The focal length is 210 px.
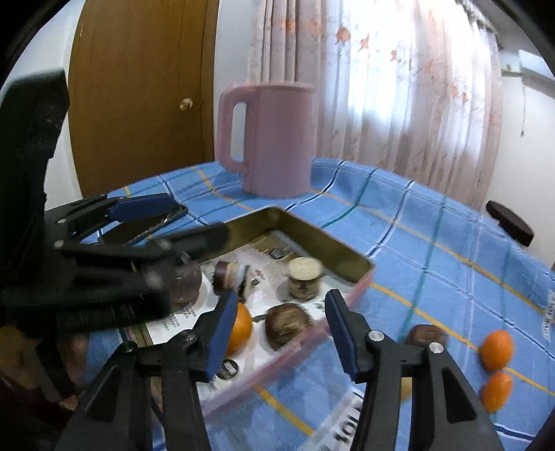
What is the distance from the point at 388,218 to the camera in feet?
1.08

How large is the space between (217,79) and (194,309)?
1.02 m

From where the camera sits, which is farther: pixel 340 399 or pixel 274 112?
pixel 274 112

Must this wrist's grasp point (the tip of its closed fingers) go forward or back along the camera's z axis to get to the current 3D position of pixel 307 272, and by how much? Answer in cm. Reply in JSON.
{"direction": "forward", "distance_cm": 6.1}

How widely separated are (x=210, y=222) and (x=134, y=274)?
0.794ft

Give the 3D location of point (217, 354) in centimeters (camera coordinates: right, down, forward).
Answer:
(-2.5, 4.6, 7.4)

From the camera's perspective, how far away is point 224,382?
0.420ft

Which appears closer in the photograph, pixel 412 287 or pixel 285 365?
pixel 285 365

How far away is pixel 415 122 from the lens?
0.97 meters

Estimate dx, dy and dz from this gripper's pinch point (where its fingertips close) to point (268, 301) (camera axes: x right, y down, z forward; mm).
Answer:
(-12, 23, 68)

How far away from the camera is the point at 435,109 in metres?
0.90

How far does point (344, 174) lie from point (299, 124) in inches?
5.79

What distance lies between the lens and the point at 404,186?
1.116ft

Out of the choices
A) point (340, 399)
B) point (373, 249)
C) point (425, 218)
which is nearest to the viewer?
point (340, 399)

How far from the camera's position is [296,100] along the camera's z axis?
0.30 metres

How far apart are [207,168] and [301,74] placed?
71.8 cm

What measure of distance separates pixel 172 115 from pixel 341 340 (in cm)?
108.6

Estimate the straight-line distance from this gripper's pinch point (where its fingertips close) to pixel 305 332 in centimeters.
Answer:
2.7

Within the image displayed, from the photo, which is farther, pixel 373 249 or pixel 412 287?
pixel 373 249

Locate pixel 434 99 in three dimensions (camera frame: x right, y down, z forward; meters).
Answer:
(0.991, -0.895, 0.861)

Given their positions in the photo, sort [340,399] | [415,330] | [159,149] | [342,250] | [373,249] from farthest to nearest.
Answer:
[159,149] → [373,249] → [342,250] → [415,330] → [340,399]

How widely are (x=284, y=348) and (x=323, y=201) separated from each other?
0.31 meters

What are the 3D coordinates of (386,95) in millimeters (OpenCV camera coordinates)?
(590, -790, 871)

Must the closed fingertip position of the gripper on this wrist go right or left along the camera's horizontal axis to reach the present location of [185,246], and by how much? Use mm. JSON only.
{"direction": "left", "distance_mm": 51}

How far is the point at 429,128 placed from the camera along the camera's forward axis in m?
0.97

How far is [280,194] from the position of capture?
387 millimetres

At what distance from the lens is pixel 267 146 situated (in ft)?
1.13
